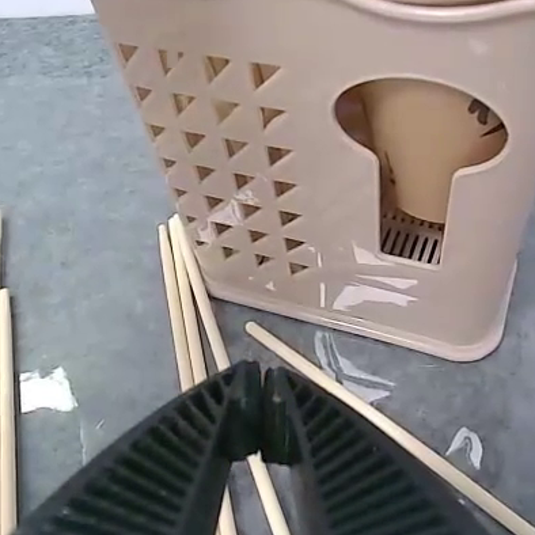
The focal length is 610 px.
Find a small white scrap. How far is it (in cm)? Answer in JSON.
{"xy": [467, 440], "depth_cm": 23.3}
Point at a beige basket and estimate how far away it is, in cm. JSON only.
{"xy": [299, 239], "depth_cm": 23.1}
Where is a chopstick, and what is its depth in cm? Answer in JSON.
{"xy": [265, 488], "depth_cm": 22.7}
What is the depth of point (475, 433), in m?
0.235
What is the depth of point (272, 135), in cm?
19.1
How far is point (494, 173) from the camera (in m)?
0.172
